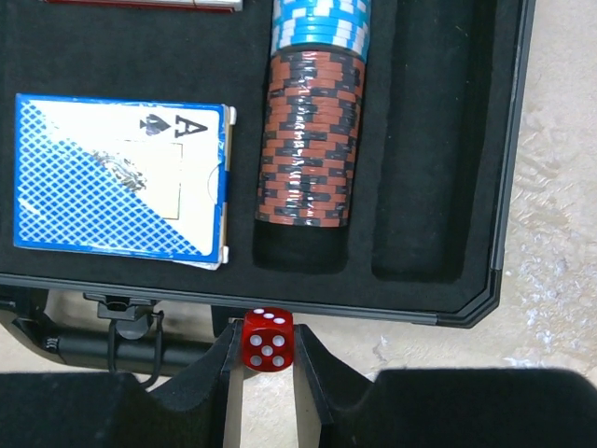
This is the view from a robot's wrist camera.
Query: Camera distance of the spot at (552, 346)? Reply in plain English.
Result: It's about 235mm away.
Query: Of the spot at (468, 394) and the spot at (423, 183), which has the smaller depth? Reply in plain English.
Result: The spot at (468, 394) is nearer the lens.
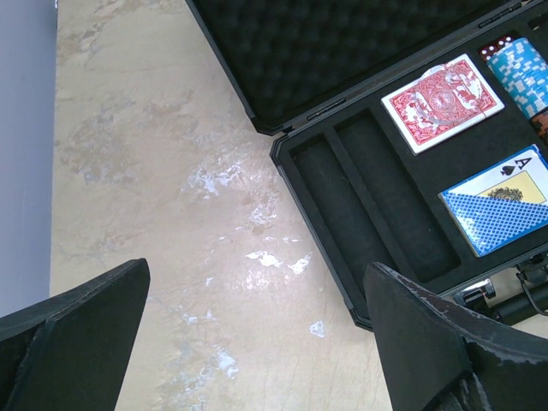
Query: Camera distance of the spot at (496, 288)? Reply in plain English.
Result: It's about 363mm away.
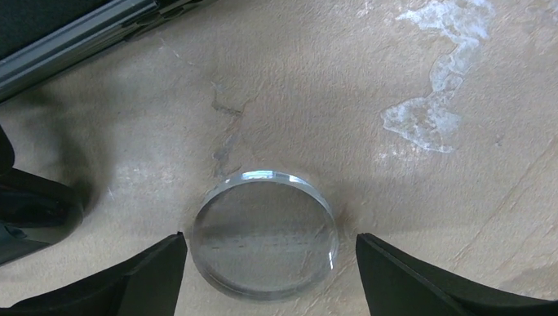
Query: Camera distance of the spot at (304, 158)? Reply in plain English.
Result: It's about 144mm away.
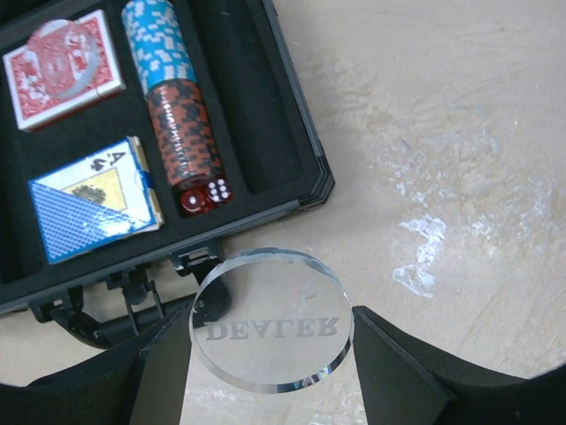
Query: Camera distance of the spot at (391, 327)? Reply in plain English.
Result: It's about 112mm away.
